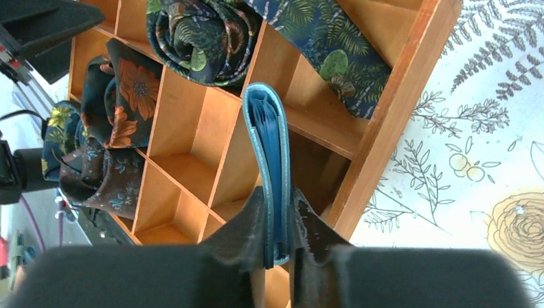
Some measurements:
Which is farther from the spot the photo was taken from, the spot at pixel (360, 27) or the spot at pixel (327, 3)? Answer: the spot at pixel (360, 27)
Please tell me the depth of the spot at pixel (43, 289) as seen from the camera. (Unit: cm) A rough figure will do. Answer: ~3 cm
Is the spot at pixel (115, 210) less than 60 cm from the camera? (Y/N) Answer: Y
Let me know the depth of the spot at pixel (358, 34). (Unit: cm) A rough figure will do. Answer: ~17 cm
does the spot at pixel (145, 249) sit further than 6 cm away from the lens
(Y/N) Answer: N
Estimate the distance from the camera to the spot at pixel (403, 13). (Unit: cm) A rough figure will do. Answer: ~17 cm
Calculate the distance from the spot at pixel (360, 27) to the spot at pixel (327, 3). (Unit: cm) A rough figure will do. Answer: ~4 cm
